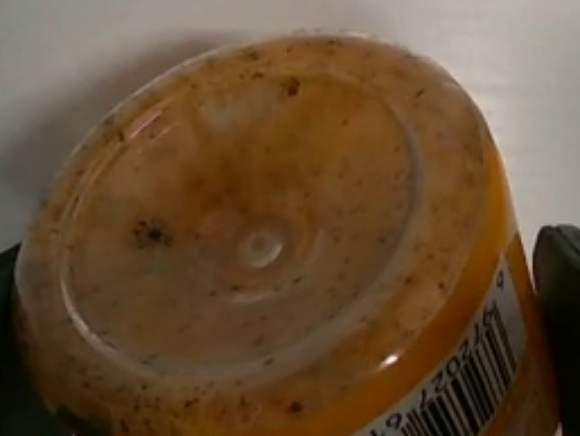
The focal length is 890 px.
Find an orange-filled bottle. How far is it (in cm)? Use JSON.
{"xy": [278, 312], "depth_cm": 10.2}
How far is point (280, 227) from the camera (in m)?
0.11
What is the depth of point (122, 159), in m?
0.12
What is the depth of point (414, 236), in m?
0.10
